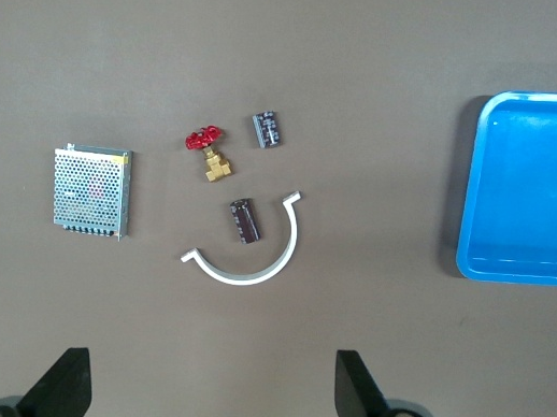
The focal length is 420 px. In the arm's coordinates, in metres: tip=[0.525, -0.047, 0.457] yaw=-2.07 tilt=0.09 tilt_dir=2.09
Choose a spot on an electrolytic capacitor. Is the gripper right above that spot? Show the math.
Electrolytic capacitor: at (241, 207)
Going straight down, the gripper lands at: (246, 208)
Offset right in the image ≈ -0.007 m
Offset up in the image ≈ 0.001 m
Image right, in the arm's axes = (cos(yaw), sin(yaw)) = (cos(-2.07), sin(-2.07)) = (-0.479, -0.878)
Image up, in the arm's axes = (-sin(yaw), cos(yaw)) = (0.878, -0.479)
Move = offset right × image right + offset up × image up = -0.007 × (-0.479, -0.878) + 0.001 × (0.878, -0.479) = (0.004, 0.006) m
Target = tip + move = (0.525, -0.047) + (0.004, 0.006) = (0.529, -0.041) m
Distance to move = √(0.004² + 0.006²) = 0.007 m
Lined up (within 0.02 m)? 0.007 < 0.02, so yes
